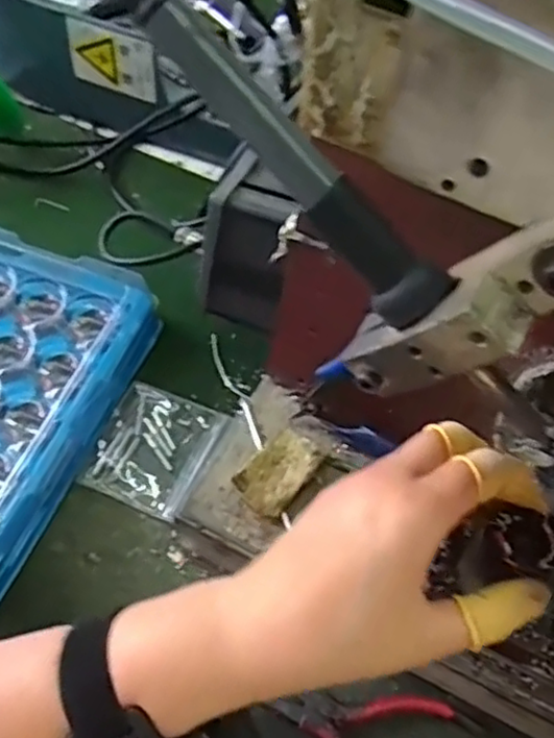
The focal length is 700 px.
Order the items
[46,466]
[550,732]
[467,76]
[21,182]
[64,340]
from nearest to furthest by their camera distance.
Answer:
1. [467,76]
2. [550,732]
3. [46,466]
4. [64,340]
5. [21,182]

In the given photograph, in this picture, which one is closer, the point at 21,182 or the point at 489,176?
the point at 489,176

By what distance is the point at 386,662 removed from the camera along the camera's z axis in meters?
0.26

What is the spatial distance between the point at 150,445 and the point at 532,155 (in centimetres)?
31.0

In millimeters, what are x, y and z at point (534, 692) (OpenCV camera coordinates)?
(120, 151, 320)

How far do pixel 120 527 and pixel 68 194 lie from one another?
285mm

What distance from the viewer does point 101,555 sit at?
0.40 m

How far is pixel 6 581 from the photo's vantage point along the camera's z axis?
383 millimetres

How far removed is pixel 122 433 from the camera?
1.446ft

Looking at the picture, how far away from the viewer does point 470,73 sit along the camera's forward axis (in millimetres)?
173

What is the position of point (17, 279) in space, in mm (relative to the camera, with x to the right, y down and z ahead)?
(-172, -59, 472)

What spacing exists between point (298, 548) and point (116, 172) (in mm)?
413

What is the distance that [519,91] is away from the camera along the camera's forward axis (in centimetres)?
17.1

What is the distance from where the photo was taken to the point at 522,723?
1.059ft

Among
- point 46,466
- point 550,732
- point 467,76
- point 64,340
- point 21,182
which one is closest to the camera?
point 467,76

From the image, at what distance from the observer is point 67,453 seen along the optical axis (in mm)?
414

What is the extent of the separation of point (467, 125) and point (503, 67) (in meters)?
0.02

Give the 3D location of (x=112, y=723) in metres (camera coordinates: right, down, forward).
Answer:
(-0.061, 0.131, 0.255)

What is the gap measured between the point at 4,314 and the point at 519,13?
1.302 ft

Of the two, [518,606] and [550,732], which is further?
[550,732]

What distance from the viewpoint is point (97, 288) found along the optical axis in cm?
47.6

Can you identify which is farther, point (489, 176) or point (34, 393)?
point (34, 393)

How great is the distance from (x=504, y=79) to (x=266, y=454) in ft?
0.80
